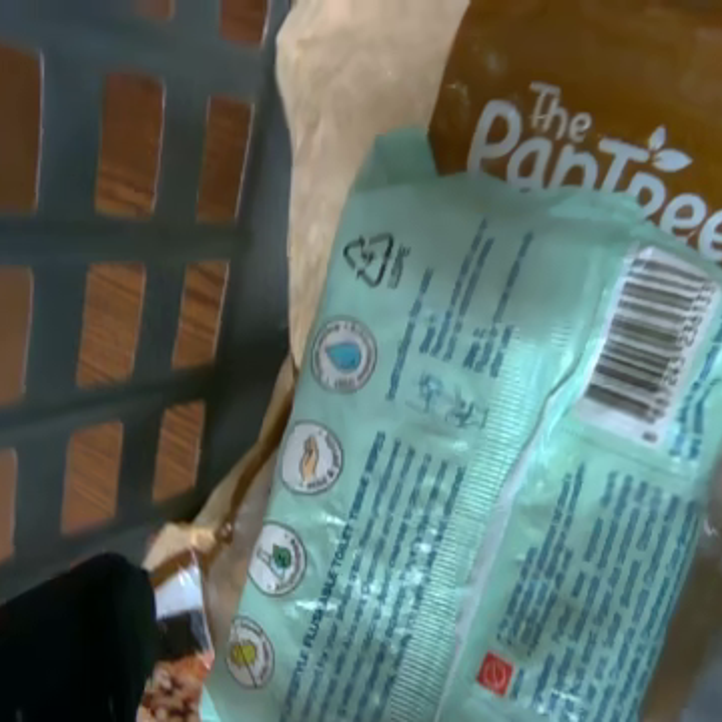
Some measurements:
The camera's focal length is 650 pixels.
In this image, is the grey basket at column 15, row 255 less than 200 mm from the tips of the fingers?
yes

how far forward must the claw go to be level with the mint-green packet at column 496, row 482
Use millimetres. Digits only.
15

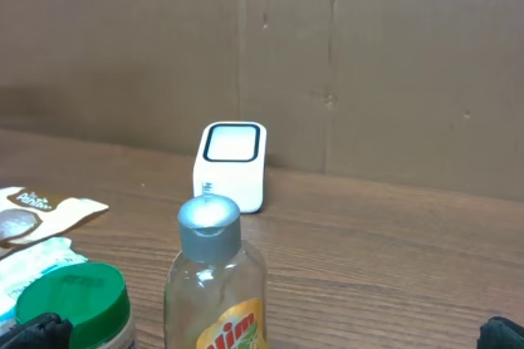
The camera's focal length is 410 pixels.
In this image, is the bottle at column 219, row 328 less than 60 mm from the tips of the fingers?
no

